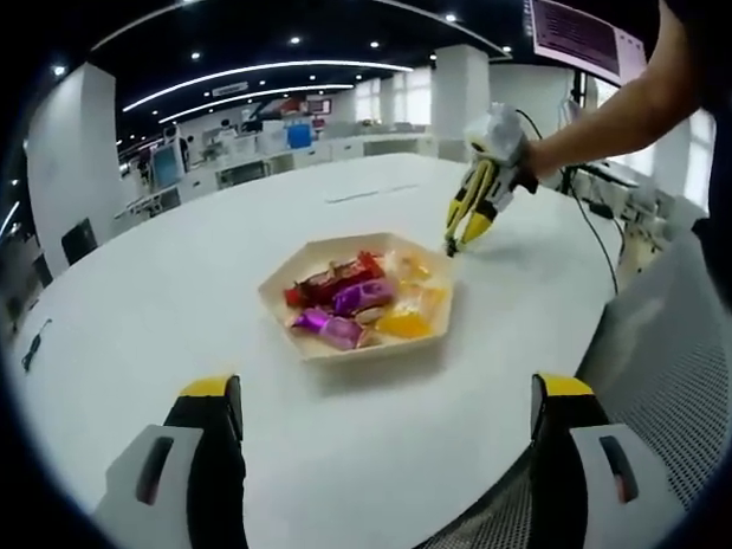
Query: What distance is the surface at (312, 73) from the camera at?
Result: about 464.3 cm
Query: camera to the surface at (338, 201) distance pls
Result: about 59.2 cm
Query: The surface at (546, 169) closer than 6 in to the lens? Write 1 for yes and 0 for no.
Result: 0
